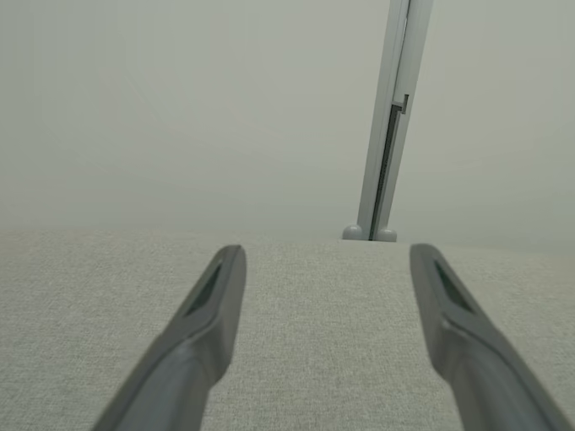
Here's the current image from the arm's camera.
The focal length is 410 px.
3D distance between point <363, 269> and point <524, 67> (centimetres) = 54.3
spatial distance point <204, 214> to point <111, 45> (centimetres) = 32.0
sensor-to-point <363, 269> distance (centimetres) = 41.5
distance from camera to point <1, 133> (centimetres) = 74.6
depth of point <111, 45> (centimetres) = 69.2
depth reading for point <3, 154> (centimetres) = 76.1
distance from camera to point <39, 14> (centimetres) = 67.3
